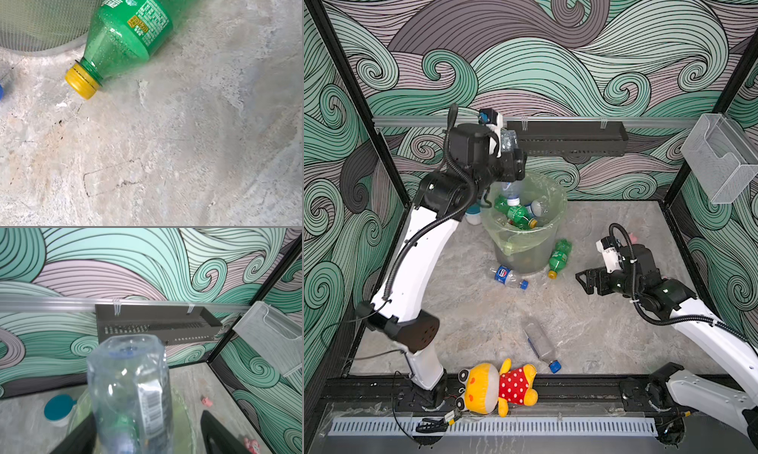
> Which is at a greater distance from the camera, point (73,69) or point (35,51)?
point (35,51)
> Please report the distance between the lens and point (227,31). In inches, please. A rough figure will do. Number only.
12
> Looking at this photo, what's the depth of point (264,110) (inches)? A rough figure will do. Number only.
11
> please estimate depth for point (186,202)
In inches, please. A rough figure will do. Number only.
11
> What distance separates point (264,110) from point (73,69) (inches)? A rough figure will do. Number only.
6
